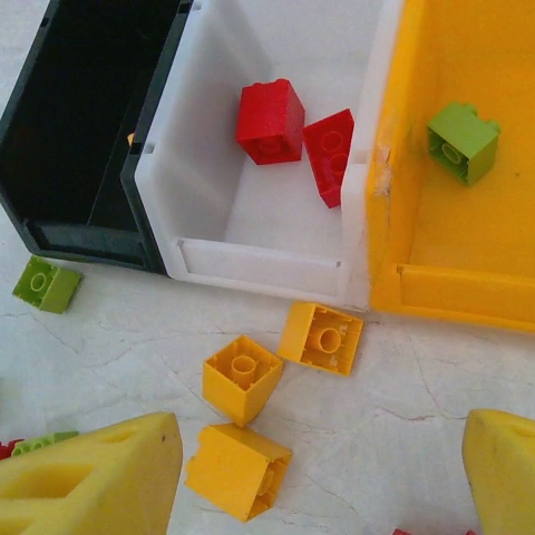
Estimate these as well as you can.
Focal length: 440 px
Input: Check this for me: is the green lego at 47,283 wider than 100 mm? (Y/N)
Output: N.
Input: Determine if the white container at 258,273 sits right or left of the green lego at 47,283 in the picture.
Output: Right.
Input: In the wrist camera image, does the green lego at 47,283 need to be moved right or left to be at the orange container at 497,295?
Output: Right.
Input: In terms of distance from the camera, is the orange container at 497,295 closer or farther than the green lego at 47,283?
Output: Closer.
